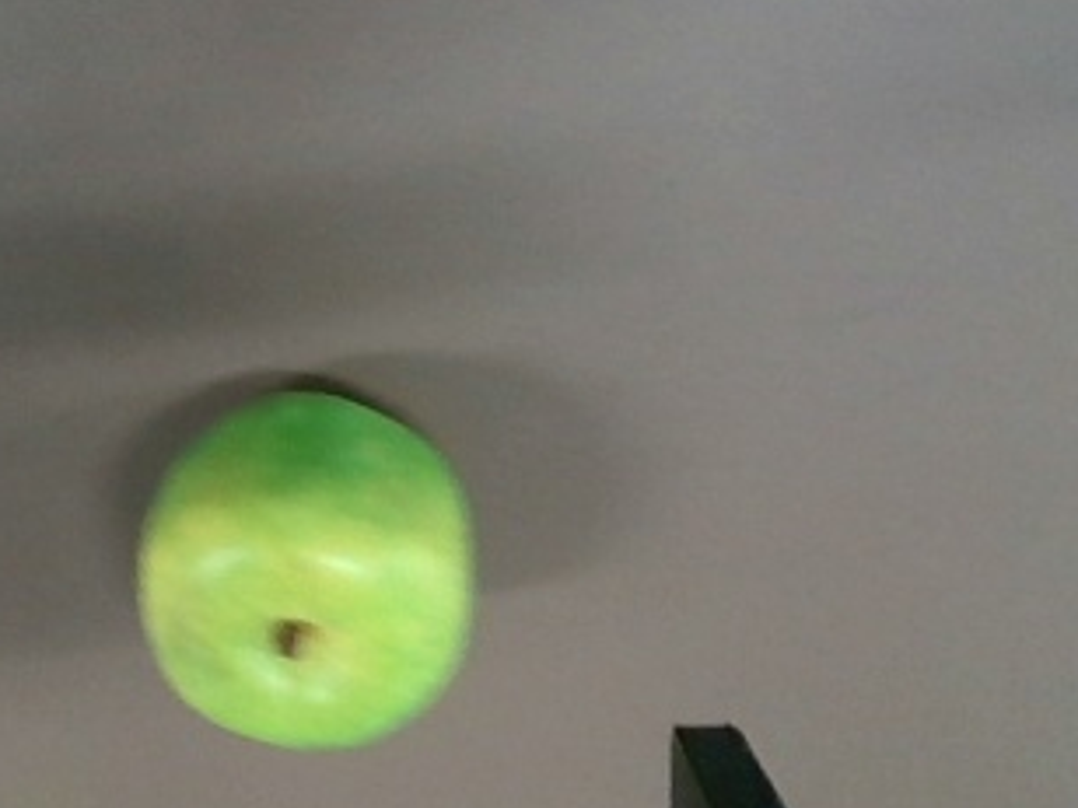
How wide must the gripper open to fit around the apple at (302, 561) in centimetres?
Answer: 7.8 cm.
